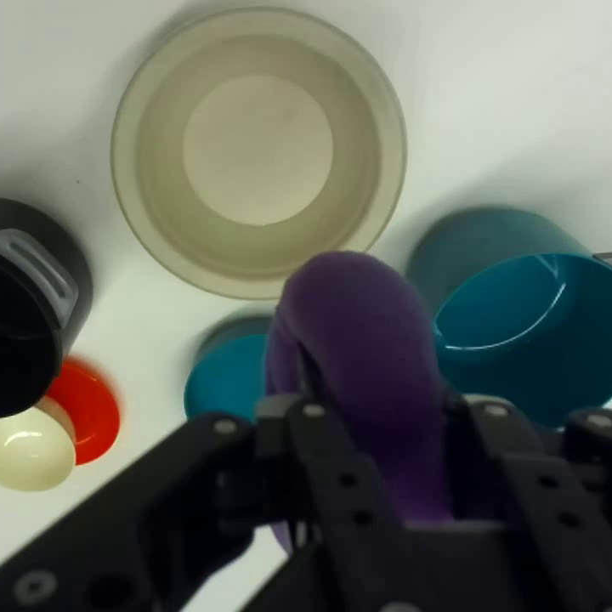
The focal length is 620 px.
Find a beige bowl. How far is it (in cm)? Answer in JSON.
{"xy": [259, 137], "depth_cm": 36.1}
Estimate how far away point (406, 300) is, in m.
0.162
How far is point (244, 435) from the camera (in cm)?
11.9
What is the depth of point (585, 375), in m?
0.379
